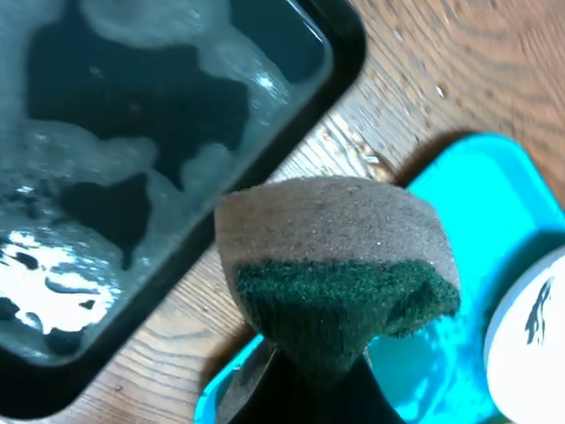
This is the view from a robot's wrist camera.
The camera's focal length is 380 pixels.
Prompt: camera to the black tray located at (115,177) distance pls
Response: 21.9 centimetres

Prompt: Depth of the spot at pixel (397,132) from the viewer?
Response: 24.7 centimetres

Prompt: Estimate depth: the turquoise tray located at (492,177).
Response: 26.5 centimetres

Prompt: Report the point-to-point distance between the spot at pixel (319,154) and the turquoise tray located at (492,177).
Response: 13.2 centimetres

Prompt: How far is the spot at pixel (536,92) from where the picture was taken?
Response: 25.7 centimetres

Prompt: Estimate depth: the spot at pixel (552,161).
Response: 27.6 centimetres

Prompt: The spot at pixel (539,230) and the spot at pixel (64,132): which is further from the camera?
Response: The spot at pixel (539,230)

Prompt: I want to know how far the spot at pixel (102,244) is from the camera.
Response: 22.7 centimetres

